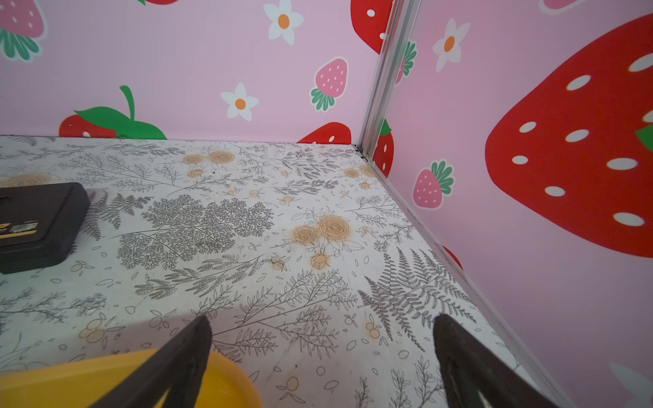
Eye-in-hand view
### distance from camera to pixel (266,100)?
0.437 metres

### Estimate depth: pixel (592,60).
0.196 metres

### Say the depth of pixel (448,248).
0.341 metres

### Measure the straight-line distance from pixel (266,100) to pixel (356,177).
0.220 metres

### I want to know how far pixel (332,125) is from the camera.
0.505 metres

